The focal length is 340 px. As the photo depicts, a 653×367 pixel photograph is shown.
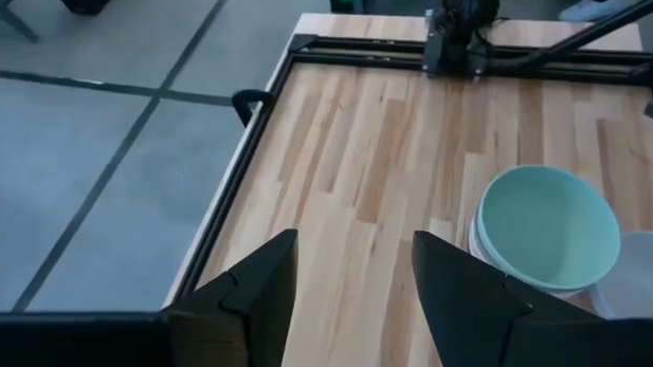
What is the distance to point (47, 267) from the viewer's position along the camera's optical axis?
166.6 cm

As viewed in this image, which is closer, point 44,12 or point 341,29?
point 341,29

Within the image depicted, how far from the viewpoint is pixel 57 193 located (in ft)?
6.247

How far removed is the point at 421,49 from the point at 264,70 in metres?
1.577

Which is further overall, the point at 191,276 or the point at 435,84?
the point at 435,84

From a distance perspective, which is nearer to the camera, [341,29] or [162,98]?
[341,29]

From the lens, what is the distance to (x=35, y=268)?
167.6 cm

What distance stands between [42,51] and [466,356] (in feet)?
11.763

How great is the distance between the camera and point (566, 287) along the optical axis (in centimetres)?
35.4

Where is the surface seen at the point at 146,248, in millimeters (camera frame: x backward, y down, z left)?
(-1627, 307, 856)

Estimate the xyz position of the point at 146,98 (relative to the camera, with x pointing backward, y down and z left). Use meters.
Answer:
(-2.204, -0.543, 1.154)

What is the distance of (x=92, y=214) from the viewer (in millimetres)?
1788

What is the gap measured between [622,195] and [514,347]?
0.667 m

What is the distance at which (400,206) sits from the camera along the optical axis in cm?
60.3

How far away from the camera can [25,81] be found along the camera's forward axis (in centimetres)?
250.3

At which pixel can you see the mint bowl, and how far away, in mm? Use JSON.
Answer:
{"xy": [550, 226], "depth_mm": 438}

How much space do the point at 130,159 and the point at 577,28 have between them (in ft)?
6.767

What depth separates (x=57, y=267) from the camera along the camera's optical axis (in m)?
1.655
